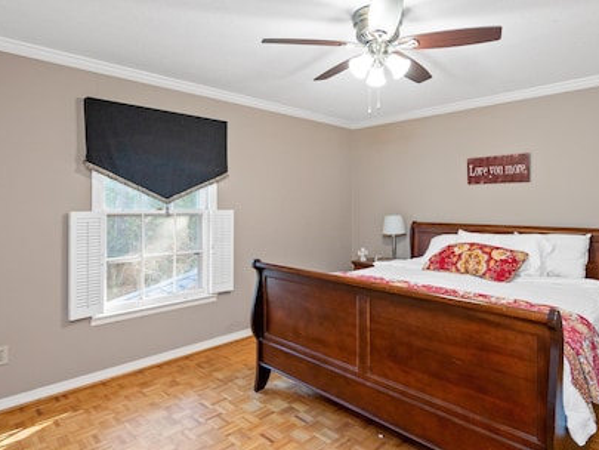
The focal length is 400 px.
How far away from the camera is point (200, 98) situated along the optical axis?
3674mm

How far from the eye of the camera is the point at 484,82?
3198 millimetres

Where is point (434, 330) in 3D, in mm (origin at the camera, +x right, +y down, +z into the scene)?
(656, 508, 1853)

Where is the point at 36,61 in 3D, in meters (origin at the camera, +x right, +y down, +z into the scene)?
(-1.77, -1.12, 2.88)

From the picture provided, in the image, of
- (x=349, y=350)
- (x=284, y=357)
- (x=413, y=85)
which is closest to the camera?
(x=349, y=350)

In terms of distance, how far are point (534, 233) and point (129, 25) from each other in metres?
3.43

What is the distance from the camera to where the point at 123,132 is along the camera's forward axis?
3216mm

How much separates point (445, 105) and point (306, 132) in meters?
1.53

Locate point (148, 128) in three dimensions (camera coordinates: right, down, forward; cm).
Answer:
(-120, -79, 334)

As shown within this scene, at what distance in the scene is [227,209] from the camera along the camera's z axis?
3.86m

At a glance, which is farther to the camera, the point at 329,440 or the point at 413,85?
the point at 413,85

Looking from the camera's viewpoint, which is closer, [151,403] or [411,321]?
[411,321]

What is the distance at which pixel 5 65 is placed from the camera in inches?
109

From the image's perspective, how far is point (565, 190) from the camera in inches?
127

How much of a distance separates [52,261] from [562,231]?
3969 millimetres

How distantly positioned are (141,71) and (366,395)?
2.92 metres

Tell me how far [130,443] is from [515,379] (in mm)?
2073

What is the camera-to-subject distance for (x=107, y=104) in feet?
10.3

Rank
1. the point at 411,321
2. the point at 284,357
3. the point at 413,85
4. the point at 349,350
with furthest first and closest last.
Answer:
the point at 413,85 > the point at 284,357 > the point at 349,350 > the point at 411,321

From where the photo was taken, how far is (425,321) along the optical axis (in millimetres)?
1893

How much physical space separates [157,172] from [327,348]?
6.62 ft

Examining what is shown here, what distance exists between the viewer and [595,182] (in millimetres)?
3055

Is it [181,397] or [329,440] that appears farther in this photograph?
[181,397]
